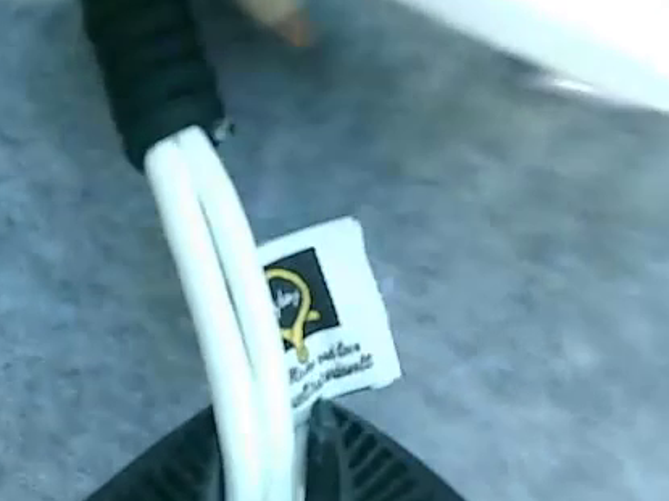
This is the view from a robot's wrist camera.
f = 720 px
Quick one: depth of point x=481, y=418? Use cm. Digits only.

14.2

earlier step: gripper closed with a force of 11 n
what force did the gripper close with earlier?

it closed with a force of 11 n.

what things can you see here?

a pair of white strands, a black ribbed sleeve, a white tag with a black and yellow logo, dark ribbed gripper fingers, part of a white object and a blurry tan thing with an orange tip.

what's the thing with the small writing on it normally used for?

it's a tag, normally used to show a product's brand or care info.

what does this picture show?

a close-up of two white cord-like strands coming out of a black ribbed sleeve, with a white tag beside them, over a mottled grey-blue surface.

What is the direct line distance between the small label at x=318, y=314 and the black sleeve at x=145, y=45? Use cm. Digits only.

5.2

